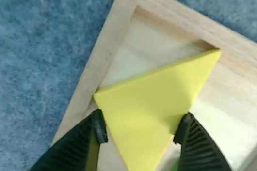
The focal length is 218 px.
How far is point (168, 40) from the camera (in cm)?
10.9
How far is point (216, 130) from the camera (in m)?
0.13
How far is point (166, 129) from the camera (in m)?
0.11
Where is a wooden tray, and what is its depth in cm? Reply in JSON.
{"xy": [113, 27], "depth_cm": 10.3}
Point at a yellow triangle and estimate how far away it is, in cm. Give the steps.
Position in the image: (154, 105)
Edges: (115, 84), (179, 121)
Apparent size = sqrt((179 - 115)^2 + (121 - 84)^2) = 74 px
Real size ≈ 3.8 cm
Depth = focal length * real size / apparent size = 218 * 3.8 / 74 = 11.2 cm
